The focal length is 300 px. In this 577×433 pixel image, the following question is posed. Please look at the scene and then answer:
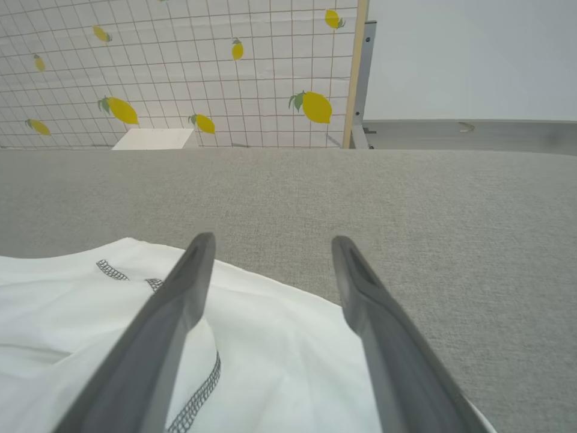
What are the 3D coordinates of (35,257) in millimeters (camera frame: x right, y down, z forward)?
(-229, 38, 247)

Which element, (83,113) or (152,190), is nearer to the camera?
(152,190)

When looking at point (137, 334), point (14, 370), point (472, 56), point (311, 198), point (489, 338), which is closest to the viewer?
point (137, 334)

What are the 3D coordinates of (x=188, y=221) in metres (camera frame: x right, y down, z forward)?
(-0.096, 0.004, 0.279)

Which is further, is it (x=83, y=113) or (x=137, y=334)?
(x=83, y=113)

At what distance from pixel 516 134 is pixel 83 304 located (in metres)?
1.269

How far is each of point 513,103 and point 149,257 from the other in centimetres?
115.2

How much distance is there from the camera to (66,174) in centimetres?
35.3

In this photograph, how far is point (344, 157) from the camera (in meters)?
0.368

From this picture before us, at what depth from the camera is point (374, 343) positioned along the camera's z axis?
2.91 inches

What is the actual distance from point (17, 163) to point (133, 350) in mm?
483

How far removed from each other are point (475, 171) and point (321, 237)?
8.01 inches

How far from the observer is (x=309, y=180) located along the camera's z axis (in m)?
0.329

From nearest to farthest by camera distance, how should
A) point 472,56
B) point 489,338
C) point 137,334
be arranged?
point 137,334 → point 489,338 → point 472,56

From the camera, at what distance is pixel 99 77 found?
2.601 ft

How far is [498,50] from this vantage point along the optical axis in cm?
85.7

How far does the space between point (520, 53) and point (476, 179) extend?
81.2 centimetres

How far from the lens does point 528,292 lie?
0.225m

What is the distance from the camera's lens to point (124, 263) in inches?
8.88

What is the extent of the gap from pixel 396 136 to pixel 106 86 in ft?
3.091

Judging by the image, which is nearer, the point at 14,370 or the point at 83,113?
the point at 14,370

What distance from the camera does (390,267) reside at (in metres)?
0.238

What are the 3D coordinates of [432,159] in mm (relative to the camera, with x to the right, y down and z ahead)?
(168, -67, 362)
